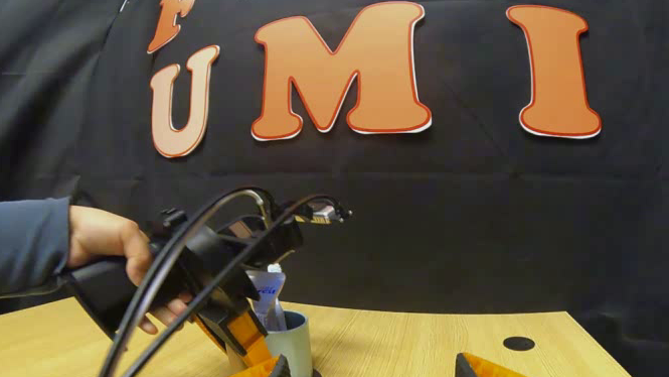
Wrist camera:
Q: how far apart the spot at (331, 316) and the cup at pixel (296, 346)
A: ~25.3 centimeters.
Q: Is the cup at pixel (296, 346) less than 10 centimeters from the camera?
A: No.
Q: So how far away from us is the spot at (424, 37) in this picture?
A: ~49.1 centimeters.
Q: the spot at (406, 361) or the spot at (331, 316) nearer to camera
A: The spot at (406, 361).
Q: What is the distance between the camera and the spot at (629, 309)?
A: ~37.5 centimeters.
